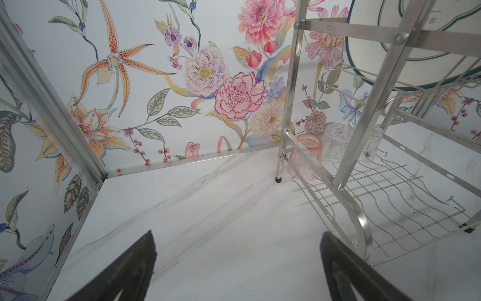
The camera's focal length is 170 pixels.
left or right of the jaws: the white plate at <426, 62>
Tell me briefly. Aligning the TCP with the white plate at <426, 62> requires a shift to the right.
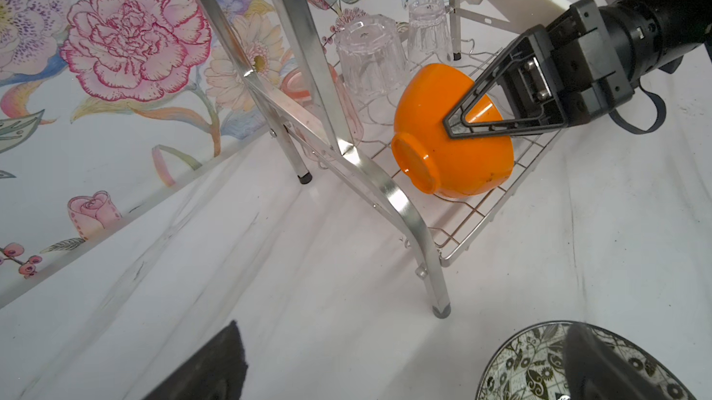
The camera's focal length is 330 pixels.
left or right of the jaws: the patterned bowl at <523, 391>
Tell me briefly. Aligning the TCP with the patterned bowl at <523, 391> requires a shift to the right.
